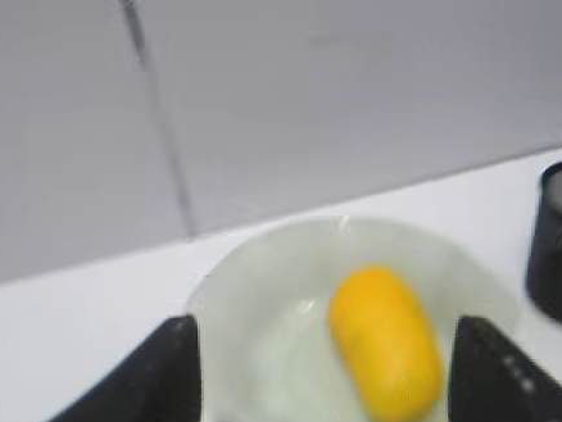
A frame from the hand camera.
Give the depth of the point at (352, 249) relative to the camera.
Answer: The camera is separated from the point at (352, 249) by 47.5 cm.
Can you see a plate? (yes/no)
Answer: yes
